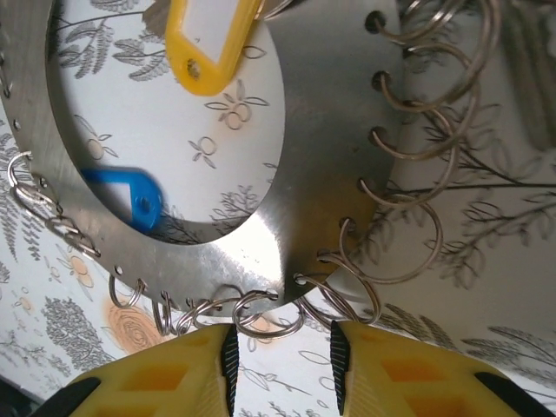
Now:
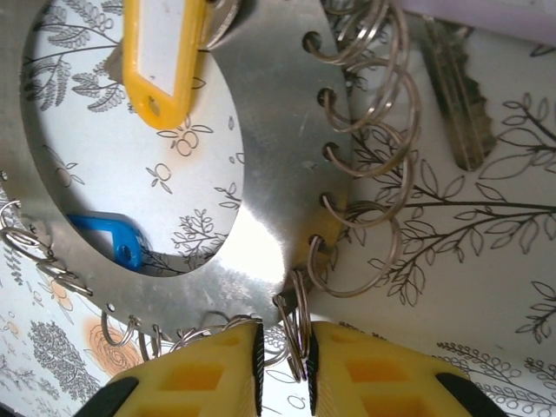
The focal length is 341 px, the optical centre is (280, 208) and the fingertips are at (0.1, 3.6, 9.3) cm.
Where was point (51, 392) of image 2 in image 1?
[62, 369]
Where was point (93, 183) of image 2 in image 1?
[127, 156]
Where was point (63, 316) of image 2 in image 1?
[82, 293]
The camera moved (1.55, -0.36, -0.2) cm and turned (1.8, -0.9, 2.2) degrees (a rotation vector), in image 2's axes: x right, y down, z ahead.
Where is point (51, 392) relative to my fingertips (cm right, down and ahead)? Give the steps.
Match in image 1: (62, 369)
Lens distortion: small
Without the rotation = (62, 369) rotated by (-1.8, 0.9, -2.2) degrees = (73, 389)
Disparity in x = 73 - 51 = 22 px
Pixels from centre = 73 - 280 = -207 px
Depth = (focal length * move right - pixels from centre * move ahead) / disparity = (341 * 1.55 - (-207) * (-0.2)) / 22 = (528.55 - 41.4) / 22 = 487.15 / 22 = 22.1 cm
Right of the camera ≈ -15.0 cm
Down from the camera ≈ 12.1 cm
From the fingertips = (right, down, depth) - fingertips = (-15.0, 12.1, 22.1) - (0.1, 3.6, 9.3) = (-15.1, 8.5, 12.8) cm
Between the fingers? no
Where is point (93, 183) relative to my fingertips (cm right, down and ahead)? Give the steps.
Match in image 1: (127, 156)
Lens distortion: small
Without the rotation = (127, 156) rotated by (-1.8, 0.9, -2.2) degrees = (132, 173)
Disparity in x = 132 - 93 = 39 px
Pixels from centre = 132 - 280 = -148 px
Depth = (focal length * move right - pixels from centre * move ahead) / disparity = (341 * 1.55 - (-148) * (-0.2)) / 39 = (528.55 - 29.6) / 39 = 498.95 / 39 = 12.8 cm
Right of the camera = (x - centre x) * depth / focal length = (93 - 280) * 12.8 / 341 = -7.0 cm
Down from the camera = (y - centre y) * depth / focal length = (183 - 208) * 12.8 / 341 = -0.9 cm
From the fingertips = (right, down, depth) - fingertips = (-7.0, -0.9, 12.8) - (0.1, 3.6, 9.3) = (-7.1, -4.5, 3.5) cm
Between the fingers? no
